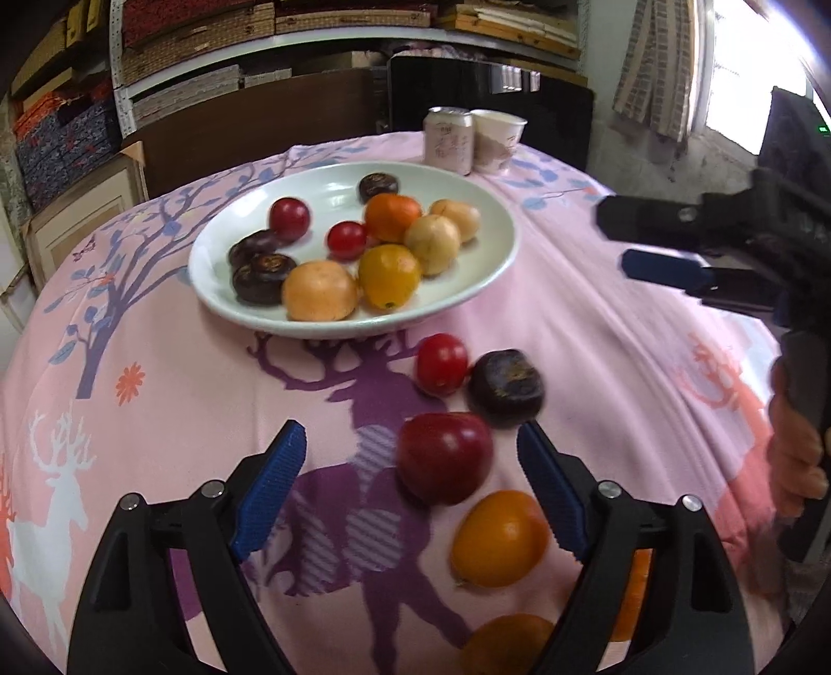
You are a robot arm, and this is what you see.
Using the usual image convention with the origin at the top-left corner, which has a greater row index: the orange fruit seen at (500,539) or the dark chair seen at (494,104)?
=> the orange fruit
If a robot cleared objects in order of distance from the camera, nearest first, would the drink can seen at (450,139) be cleared before the dark fruit seen at (507,388)?
=> no
